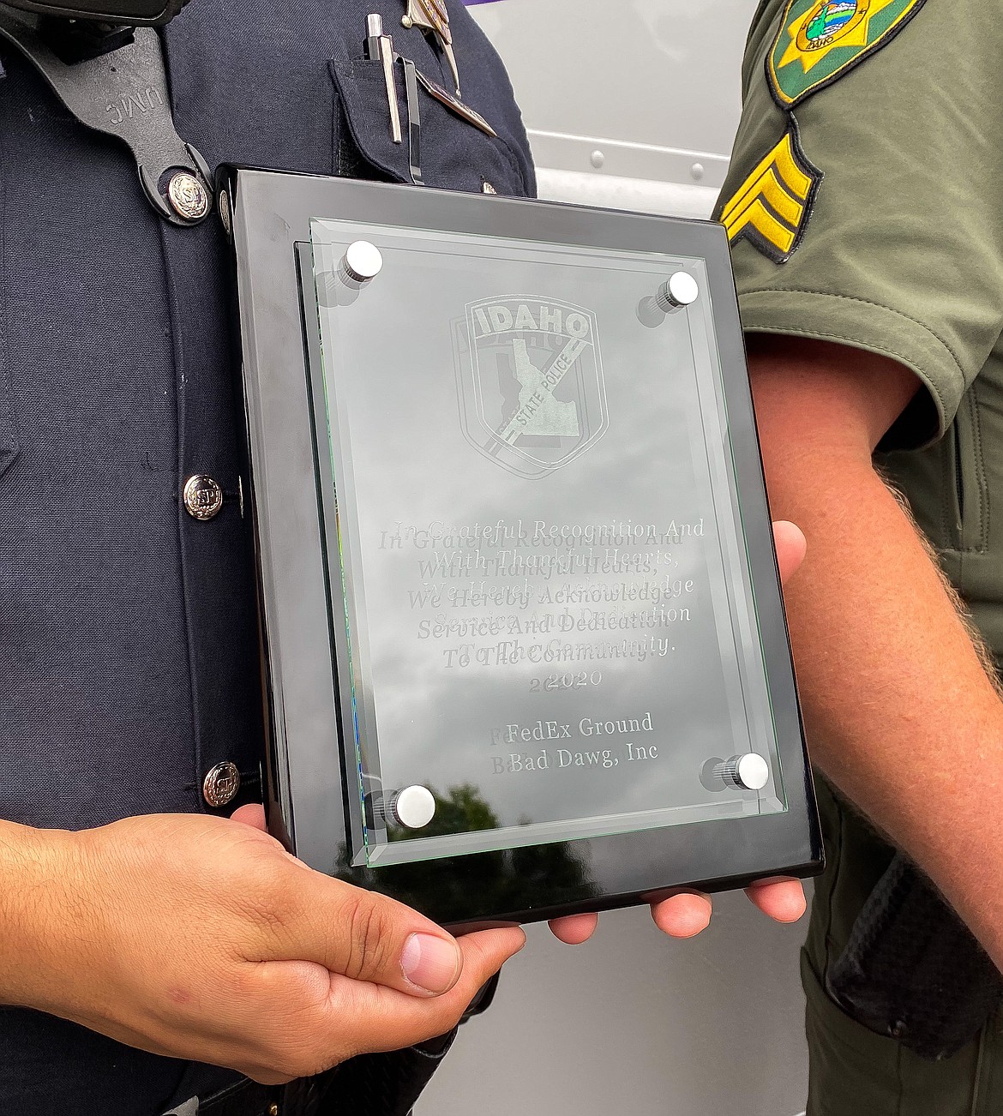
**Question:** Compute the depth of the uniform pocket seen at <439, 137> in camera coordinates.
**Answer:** 64.2cm

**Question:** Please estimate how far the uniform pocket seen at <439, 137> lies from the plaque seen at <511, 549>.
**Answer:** 23.0cm

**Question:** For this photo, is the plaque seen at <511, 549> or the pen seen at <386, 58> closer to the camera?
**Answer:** the plaque

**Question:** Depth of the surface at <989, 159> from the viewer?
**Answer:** 60.3cm

